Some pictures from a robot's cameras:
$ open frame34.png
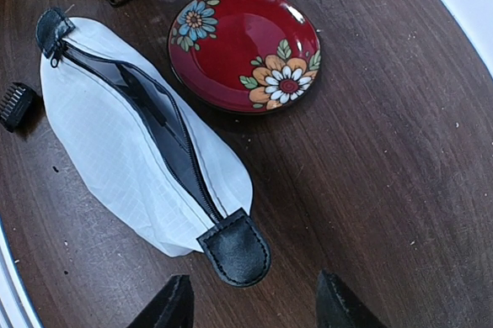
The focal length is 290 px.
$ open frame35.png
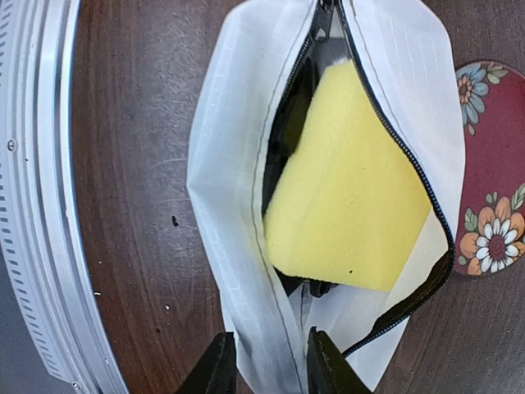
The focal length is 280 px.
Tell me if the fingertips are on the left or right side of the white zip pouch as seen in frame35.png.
left
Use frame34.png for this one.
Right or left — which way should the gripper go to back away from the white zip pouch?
right
